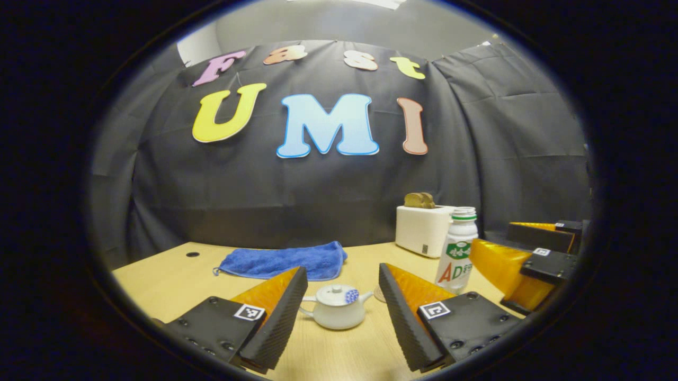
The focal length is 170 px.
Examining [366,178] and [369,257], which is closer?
[369,257]

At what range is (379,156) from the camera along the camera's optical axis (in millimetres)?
706

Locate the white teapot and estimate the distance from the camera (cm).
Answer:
(337, 308), 20.0 cm

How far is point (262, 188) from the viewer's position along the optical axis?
2.052 ft

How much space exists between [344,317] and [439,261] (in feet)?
0.610

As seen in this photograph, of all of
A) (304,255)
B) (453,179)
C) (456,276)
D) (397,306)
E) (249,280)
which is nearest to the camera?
(397,306)

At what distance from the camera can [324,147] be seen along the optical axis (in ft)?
2.168

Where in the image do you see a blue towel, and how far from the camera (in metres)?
(283,260), 0.458 metres

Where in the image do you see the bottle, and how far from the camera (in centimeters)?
(456, 254), 19.8 centimeters

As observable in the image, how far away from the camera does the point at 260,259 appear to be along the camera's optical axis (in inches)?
17.22

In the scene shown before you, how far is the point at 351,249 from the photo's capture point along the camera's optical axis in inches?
26.59

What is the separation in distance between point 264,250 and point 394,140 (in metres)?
0.744

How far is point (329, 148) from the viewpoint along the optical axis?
0.665 m

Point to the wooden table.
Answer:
(159,275)

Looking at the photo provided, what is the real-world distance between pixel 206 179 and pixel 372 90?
906 millimetres

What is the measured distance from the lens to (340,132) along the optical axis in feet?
2.202

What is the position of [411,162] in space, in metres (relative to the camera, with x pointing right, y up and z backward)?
(0.323, 0.168, -0.748)

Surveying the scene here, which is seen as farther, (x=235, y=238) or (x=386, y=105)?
(x=386, y=105)

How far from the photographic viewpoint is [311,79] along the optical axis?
0.662 meters

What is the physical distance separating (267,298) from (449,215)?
1.662ft

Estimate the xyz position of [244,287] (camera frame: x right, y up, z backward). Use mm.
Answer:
(-250, -269, -317)
